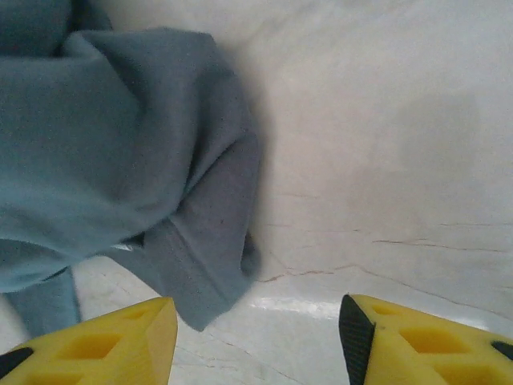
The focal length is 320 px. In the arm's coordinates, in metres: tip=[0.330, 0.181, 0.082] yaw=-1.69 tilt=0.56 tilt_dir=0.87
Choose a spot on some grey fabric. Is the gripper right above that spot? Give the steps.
Grey fabric: pixel (129, 139)
Going straight down, the gripper lands at: (324, 242)
Error right in the picture ~ -0.076 m
Error up in the picture ~ 0.051 m
Picture right, in the arm's axes = (cos(yaw), sin(yaw)) = (cos(-1.69), sin(-1.69)) = (-0.119, -0.993)
Picture up, in the arm's axes = (-sin(yaw), cos(yaw)) = (0.993, -0.119)
Move = error right * picture right + error up * picture up = -0.076 * (-0.119, -0.993) + 0.051 * (0.993, -0.119) = (0.060, 0.069) m
Goal = tip + move = (0.330, 0.181) + (0.060, 0.069) = (0.390, 0.250) m
Distance to move = sqrt(0.060**2 + 0.069**2) = 0.091 m
Lined up (within 0.02 m)? 0.091 >= 0.02, so no
